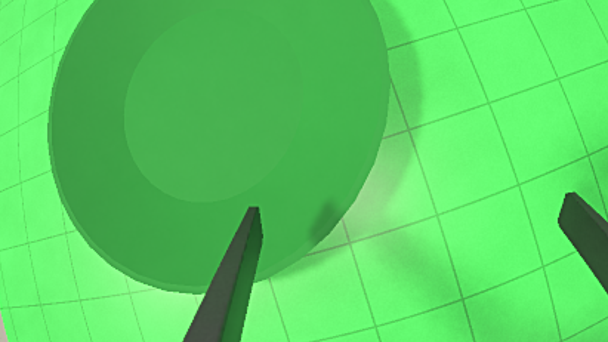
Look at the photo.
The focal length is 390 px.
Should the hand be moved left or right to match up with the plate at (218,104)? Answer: left
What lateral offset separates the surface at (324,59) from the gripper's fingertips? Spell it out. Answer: one inch to the left
